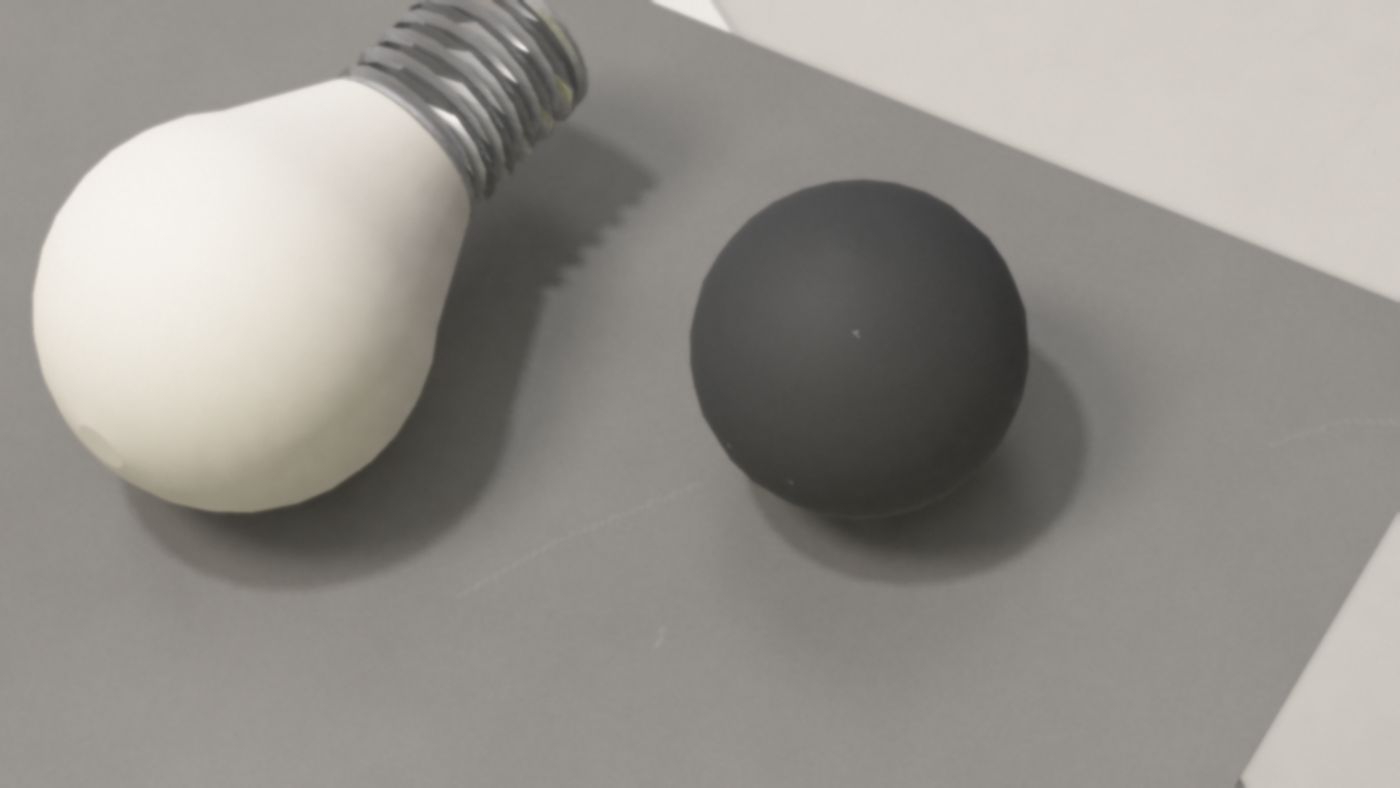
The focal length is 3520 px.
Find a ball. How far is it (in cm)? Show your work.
Position in the image: (859, 348)
Edges: (859, 179), (859, 518)
Span in the image = 518 - 179 = 339 px
Actual span ≈ 4.2 cm
Depth = focal length · actual span / span in the image = 3520 · 4.2 / 339 = 43.6 cm
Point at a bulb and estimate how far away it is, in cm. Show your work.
Position in the image: (290, 258)
Edges: (142, 133), (444, 301)
Span in the image = √((444 - 142)² + (301 - 133)²) = 346 px
Actual span ≈ 4.3 cm
Depth = focal length · actual span / span in the image = 3520 · 4.3 / 346 = 43.7 cm
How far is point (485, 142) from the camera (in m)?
0.46
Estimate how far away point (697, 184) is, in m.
0.49
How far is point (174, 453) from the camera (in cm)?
43.4
